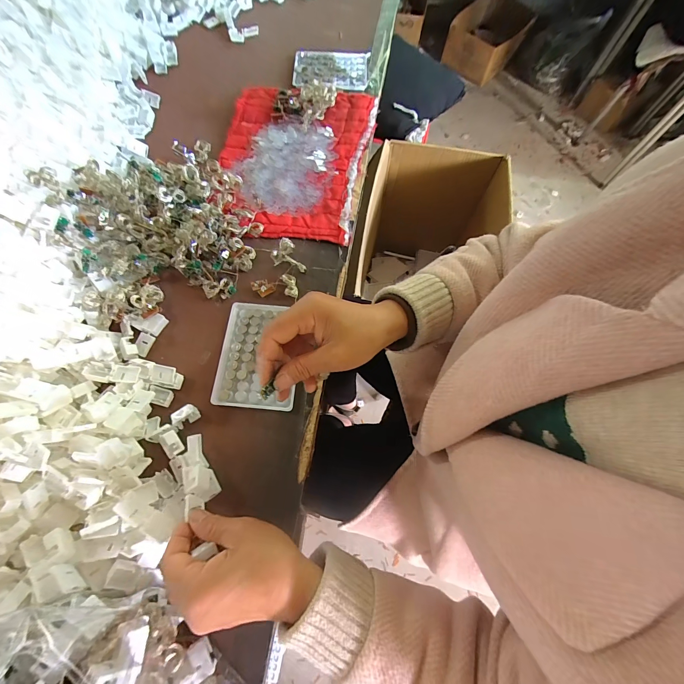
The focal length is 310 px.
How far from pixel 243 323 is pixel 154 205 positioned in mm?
226

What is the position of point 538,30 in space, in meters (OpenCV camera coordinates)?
(1.000, -1.581, 1.587)

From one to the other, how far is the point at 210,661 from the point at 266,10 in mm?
1070

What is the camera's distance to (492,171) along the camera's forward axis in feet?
2.749

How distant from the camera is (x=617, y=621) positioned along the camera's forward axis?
15.5cm

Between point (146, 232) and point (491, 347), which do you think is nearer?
point (491, 347)

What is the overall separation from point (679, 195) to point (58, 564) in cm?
49.9

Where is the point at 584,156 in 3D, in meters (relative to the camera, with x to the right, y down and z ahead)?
(1.120, -0.857, 1.445)

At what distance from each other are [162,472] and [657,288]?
0.438m

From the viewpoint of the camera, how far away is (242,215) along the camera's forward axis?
430 millimetres

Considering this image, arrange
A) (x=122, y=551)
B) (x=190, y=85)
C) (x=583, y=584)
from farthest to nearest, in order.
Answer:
(x=190, y=85), (x=122, y=551), (x=583, y=584)

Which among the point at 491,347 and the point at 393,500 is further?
the point at 393,500

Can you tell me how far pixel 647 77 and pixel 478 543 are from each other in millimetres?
1755

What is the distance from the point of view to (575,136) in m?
1.492

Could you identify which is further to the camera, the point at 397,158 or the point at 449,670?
the point at 397,158

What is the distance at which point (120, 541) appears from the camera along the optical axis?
0.937 ft

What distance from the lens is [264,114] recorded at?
511 millimetres

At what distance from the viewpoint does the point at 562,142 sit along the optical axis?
1.507 m

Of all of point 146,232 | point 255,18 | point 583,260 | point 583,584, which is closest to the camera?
point 583,584

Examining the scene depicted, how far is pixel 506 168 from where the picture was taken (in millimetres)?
812

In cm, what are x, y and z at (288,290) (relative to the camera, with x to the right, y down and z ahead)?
(-6.9, -6.5, 40.0)

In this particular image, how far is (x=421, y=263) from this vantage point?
117.7 centimetres

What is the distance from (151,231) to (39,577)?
37.3 centimetres
